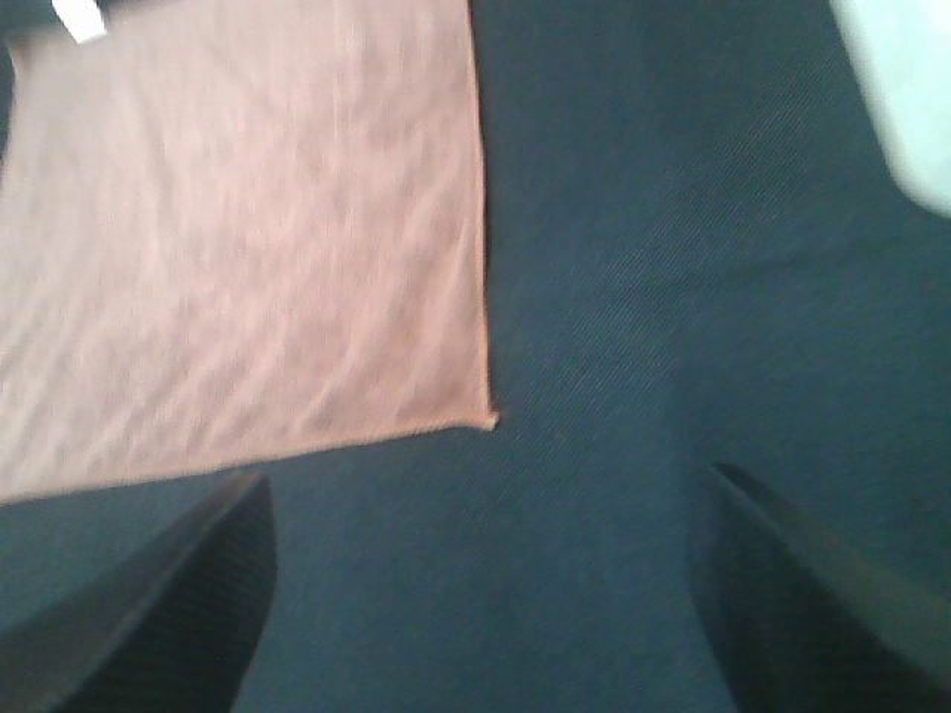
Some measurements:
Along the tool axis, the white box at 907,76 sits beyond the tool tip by 22 cm.
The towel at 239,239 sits 32 cm from the gripper's fingertips.
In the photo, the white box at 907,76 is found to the right of the gripper.
